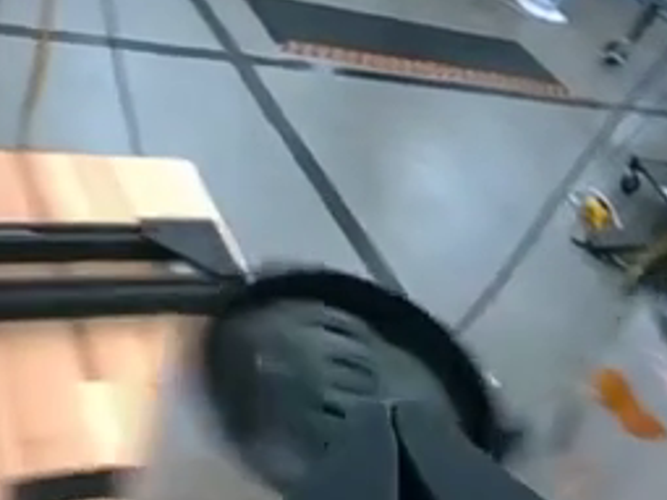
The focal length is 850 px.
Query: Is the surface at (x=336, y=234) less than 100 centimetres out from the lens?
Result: Nope.
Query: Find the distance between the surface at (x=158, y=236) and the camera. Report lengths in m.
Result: Roughly 0.602 metres from the viewpoint.
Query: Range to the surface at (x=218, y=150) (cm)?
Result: 237.9 centimetres from the camera.
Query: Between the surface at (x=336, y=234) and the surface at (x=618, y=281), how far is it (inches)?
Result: About 37.0 inches apart.
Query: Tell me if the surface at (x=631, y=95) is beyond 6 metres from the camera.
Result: Nope.
